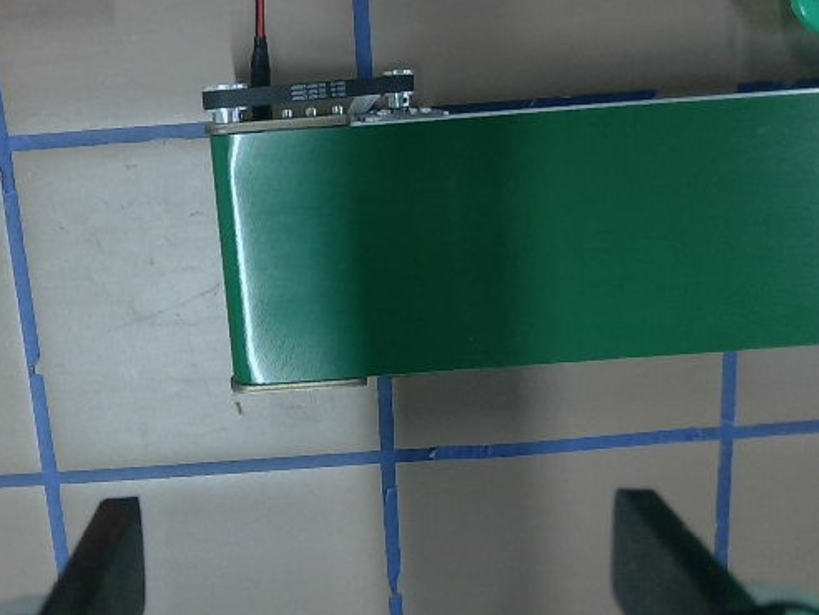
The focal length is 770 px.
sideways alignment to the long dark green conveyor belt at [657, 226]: Right: 7.2 in.
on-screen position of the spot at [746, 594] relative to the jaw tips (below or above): Below.
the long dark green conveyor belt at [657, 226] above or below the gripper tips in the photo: Above.
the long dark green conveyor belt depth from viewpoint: 17.4 in.
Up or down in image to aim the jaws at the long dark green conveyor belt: Up.
